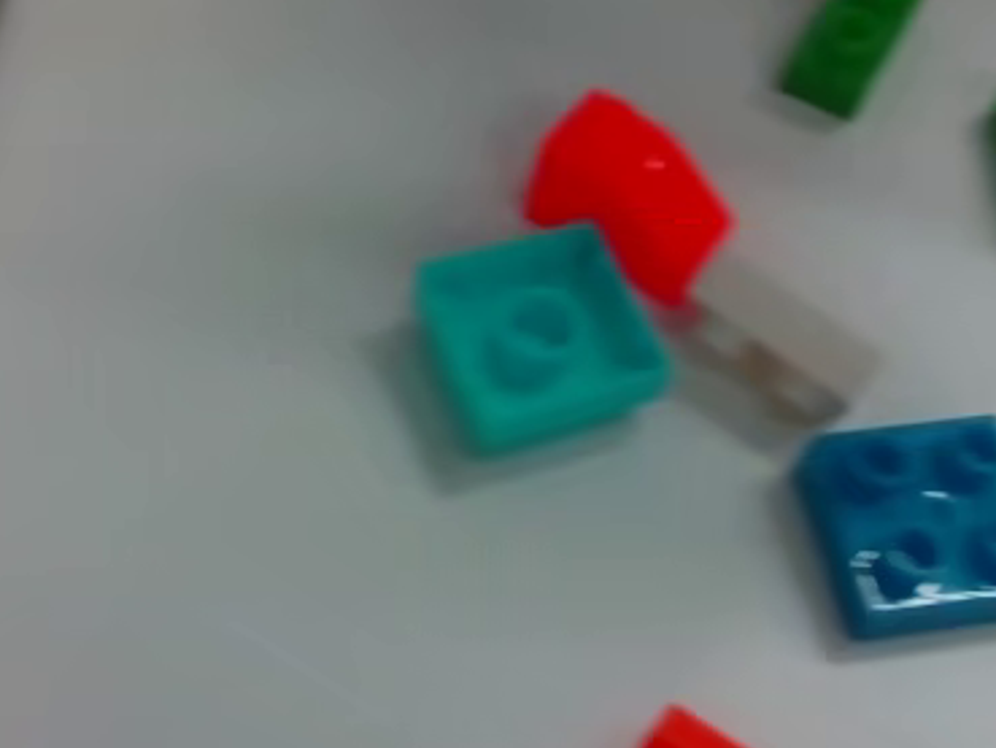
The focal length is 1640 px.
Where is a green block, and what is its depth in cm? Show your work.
Position in the image: (840, 55)
Edges: (818, 12), (889, 53)
Apparent size = √((889 − 818)² + (53 − 12)²) = 82 px
Physical size ≈ 1.5 cm
Depth = focal length × physical size ÷ apparent size = 1640 × 1.5 ÷ 82 = 30.0 cm
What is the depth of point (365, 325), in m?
0.273
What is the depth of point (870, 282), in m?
0.284
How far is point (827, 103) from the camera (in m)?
0.301
